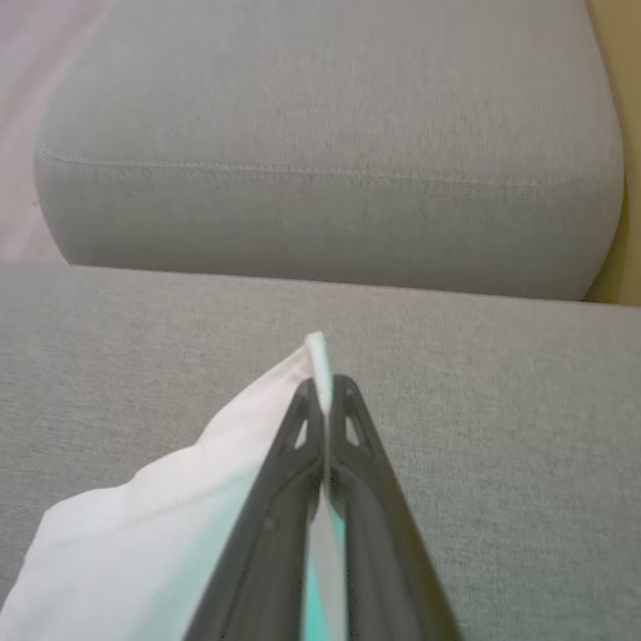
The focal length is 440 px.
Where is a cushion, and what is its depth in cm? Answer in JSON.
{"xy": [351, 141], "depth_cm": 36.5}
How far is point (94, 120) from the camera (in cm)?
41.3
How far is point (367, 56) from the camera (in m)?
0.40
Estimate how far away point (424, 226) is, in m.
0.37
